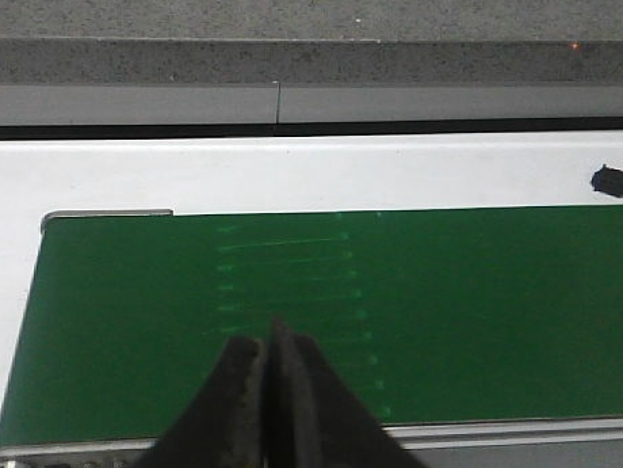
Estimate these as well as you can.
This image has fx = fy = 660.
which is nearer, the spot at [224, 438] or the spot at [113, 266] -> the spot at [224, 438]
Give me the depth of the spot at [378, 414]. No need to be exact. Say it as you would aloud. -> thirteen inches
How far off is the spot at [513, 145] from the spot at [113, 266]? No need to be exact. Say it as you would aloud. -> fifteen inches
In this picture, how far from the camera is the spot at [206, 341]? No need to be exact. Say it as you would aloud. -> fourteen inches
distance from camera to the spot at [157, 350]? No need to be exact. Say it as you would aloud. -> thirteen inches
